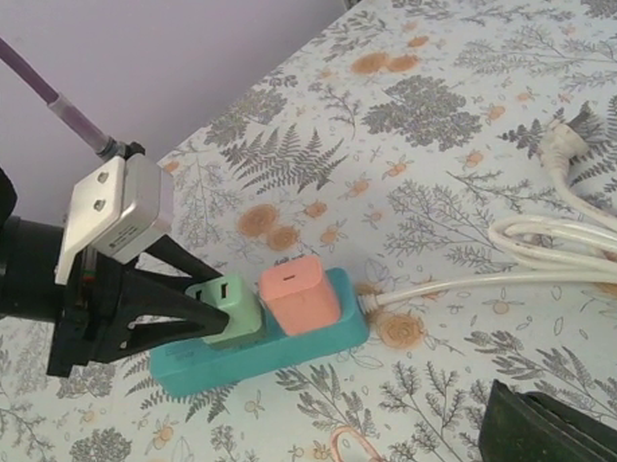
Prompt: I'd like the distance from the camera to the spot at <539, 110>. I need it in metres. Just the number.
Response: 0.508

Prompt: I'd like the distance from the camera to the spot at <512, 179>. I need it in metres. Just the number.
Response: 0.468

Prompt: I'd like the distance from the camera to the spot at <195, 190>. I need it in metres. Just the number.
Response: 0.609

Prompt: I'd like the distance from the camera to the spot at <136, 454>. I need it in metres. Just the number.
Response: 0.407

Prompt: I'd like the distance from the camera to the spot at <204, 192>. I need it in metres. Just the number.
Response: 0.598

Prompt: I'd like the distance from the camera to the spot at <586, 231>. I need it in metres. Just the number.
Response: 0.376

